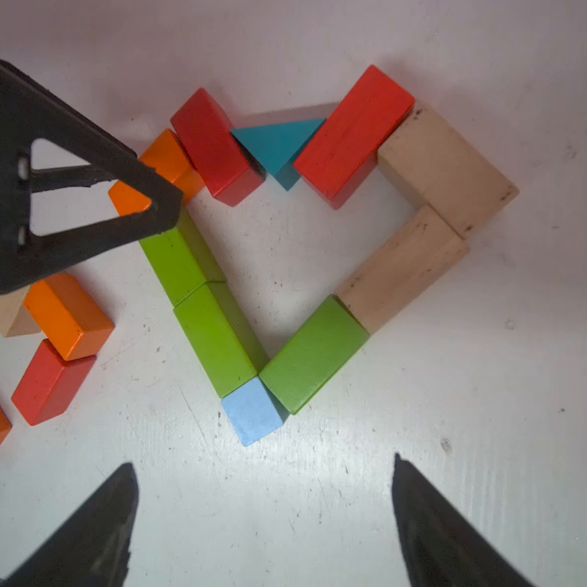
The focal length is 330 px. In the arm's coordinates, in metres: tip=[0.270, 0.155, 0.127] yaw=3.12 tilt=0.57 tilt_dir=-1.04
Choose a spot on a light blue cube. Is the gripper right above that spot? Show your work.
Light blue cube: pixel (256, 412)
Going straight down, the gripper lands at: (332, 381)
Offset right in the picture ≈ -0.042 m
Offset up in the picture ≈ -0.015 m
Picture right, in the arm's axes = (cos(yaw), sin(yaw)) = (cos(3.12), sin(3.12)) = (-1.000, 0.022)
Picture up, in the arm's axes = (-sin(yaw), cos(yaw)) = (-0.022, -1.000)
Move = offset right × picture right + offset up × picture up = -0.042 × (-1.000, 0.022) + (-0.015) × (-0.022, -1.000) = (0.042, 0.014) m
Target = tip + move = (0.270, 0.155) + (0.042, 0.014) = (0.312, 0.169) m
Length of the move = √(0.042² + 0.014²) = 0.044 m
Lined up (within 0.02 m)? 0.044 ≥ 0.02, so no
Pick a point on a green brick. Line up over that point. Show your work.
Green brick: pixel (330, 335)
Going straight down, the gripper lands at: (332, 381)
Offset right in the picture ≈ 0.002 m
Offset up in the picture ≈ 0.031 m
Picture right, in the arm's axes = (cos(yaw), sin(yaw)) = (cos(3.12), sin(3.12)) = (-1.000, 0.022)
Picture up, in the arm's axes = (-sin(yaw), cos(yaw)) = (-0.022, -1.000)
Move = offset right × picture right + offset up × picture up = 0.002 × (-1.000, 0.022) + 0.031 × (-0.022, -1.000) = (-0.003, -0.031) m
Target = tip + move = (0.270, 0.155) + (-0.003, -0.031) = (0.267, 0.124) m
Length of the move = √((-0.003)² + (-0.031)²) = 0.031 m
Already lined up (within 0.02 m)? 0.031 ≥ 0.02, so no
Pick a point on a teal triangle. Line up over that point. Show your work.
Teal triangle: pixel (275, 143)
Going straight down, the gripper lands at: (332, 381)
Offset right in the picture ≈ -0.029 m
Offset up in the picture ≈ 0.132 m
Picture right, in the arm's axes = (cos(yaw), sin(yaw)) = (cos(3.12), sin(3.12)) = (-1.000, 0.022)
Picture up, in the arm's axes = (-sin(yaw), cos(yaw)) = (-0.022, -1.000)
Move = offset right × picture right + offset up × picture up = -0.029 × (-1.000, 0.022) + 0.132 × (-0.022, -1.000) = (0.026, -0.133) m
Target = tip + move = (0.270, 0.155) + (0.026, -0.133) = (0.296, 0.022) m
Length of the move = √(0.026² + (-0.133)²) = 0.136 m
Already lined up (within 0.02 m)? 0.136 ≥ 0.02, so no
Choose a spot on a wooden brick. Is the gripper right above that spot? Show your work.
Wooden brick: pixel (425, 249)
Going straight down, the gripper lands at: (332, 381)
Offset right in the picture ≈ 0.050 m
Offset up in the picture ≈ 0.073 m
Picture right, in the arm's axes = (cos(yaw), sin(yaw)) = (cos(3.12), sin(3.12)) = (-1.000, 0.022)
Picture up, in the arm's axes = (-sin(yaw), cos(yaw)) = (-0.022, -1.000)
Move = offset right × picture right + offset up × picture up = 0.050 × (-1.000, 0.022) + 0.073 × (-0.022, -1.000) = (-0.052, -0.072) m
Target = tip + move = (0.270, 0.155) + (-0.052, -0.072) = (0.218, 0.083) m
Length of the move = √((-0.052)² + (-0.072)²) = 0.089 m
Lined up (within 0.02 m)? 0.089 ≥ 0.02, so no
